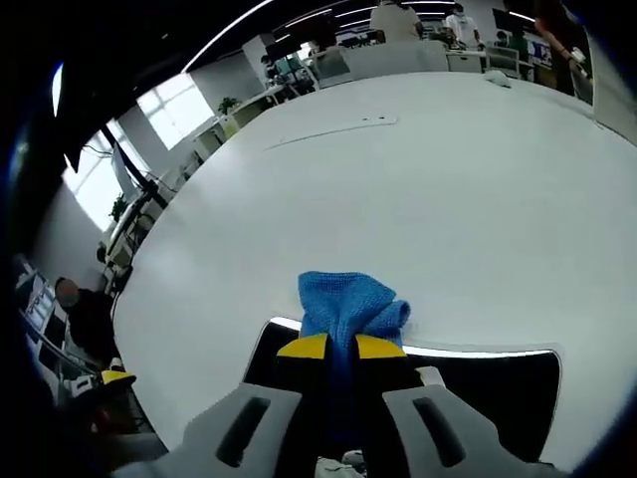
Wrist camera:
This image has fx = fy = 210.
[INFO] camera range to the spot at x=410, y=176 (cm): 20.9
[INFO] camera range to the cleaning cloth located at x=350, y=311 (cm): 10.7
[INFO] camera range to the spot at x=458, y=109 (cm): 28.8
